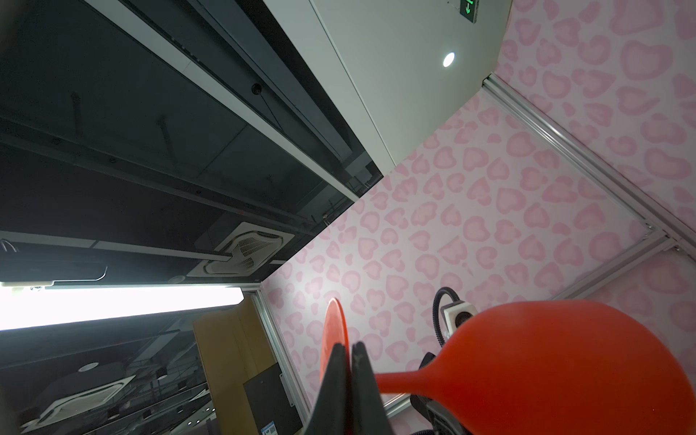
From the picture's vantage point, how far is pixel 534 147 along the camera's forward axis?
2.236 ft

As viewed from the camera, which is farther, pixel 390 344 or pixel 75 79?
pixel 75 79

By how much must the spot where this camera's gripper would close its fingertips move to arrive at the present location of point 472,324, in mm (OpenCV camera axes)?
(59, -5, 17)

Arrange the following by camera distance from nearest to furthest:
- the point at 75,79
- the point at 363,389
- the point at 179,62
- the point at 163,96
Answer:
the point at 363,389, the point at 179,62, the point at 75,79, the point at 163,96

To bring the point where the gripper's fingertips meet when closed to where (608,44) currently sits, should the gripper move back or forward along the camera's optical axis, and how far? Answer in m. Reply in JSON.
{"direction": "forward", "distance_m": 0.350}

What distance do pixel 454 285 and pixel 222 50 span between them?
224.7 cm

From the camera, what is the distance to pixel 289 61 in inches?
79.88

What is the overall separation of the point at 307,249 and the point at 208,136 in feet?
7.01

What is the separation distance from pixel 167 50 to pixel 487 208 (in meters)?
1.52

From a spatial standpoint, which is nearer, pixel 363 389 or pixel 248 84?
pixel 363 389

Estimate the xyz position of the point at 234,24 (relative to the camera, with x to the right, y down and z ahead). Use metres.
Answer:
(-0.751, -1.232, 1.638)

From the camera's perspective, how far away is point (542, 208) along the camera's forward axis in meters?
0.65

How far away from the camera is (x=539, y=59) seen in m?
0.58

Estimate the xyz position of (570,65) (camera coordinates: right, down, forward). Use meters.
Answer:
(0.485, -0.311, 0.524)

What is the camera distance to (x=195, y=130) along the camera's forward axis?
231.9cm

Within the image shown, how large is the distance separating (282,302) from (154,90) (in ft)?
6.68

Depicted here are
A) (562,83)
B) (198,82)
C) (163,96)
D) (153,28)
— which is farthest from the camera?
(163,96)

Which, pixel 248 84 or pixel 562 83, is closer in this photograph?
pixel 562 83

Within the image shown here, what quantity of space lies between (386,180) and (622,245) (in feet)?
2.00

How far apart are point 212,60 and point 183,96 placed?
0.40 meters

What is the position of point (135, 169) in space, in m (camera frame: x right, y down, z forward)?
(-1.599, -0.354, 1.842)

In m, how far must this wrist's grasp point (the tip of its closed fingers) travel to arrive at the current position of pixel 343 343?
0.007

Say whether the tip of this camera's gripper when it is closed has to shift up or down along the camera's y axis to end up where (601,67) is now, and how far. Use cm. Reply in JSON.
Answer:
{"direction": "up", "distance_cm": 32.8}

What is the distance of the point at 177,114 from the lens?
2.12 metres

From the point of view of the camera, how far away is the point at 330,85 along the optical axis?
1.83 m

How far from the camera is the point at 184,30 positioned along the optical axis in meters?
1.69

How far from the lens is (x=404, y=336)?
28.73 inches
